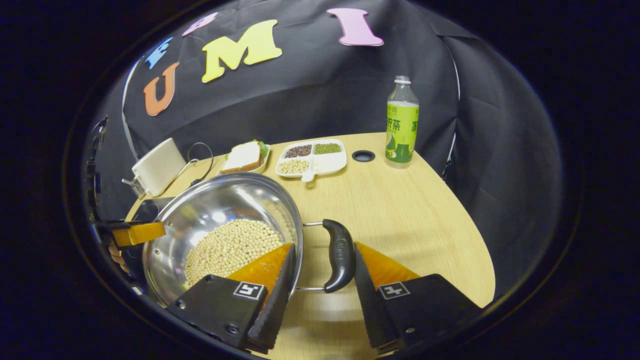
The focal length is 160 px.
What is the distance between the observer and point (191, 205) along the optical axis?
218 millimetres

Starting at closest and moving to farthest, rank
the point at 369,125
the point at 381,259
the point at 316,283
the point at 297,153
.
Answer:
1. the point at 381,259
2. the point at 316,283
3. the point at 297,153
4. the point at 369,125

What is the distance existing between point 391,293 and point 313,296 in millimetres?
124

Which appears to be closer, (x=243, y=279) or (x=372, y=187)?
(x=243, y=279)

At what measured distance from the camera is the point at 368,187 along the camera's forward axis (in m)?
0.28

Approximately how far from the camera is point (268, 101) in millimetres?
514

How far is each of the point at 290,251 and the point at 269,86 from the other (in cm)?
61.7

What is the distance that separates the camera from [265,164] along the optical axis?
391 millimetres

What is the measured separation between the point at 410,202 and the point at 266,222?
22.8 cm

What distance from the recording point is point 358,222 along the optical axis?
22.4 cm

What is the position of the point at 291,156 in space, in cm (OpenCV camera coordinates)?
(-7.6, -8.0, 40.2)

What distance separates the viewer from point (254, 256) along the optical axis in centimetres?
17.9

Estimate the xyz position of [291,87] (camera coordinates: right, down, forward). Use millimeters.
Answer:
(-107, -402, 485)

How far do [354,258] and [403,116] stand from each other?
0.26 meters

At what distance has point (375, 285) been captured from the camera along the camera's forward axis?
0.07 m

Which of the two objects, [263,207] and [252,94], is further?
[252,94]

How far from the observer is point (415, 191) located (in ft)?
0.81

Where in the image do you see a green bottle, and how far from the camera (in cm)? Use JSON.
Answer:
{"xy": [401, 125], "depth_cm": 24.3}
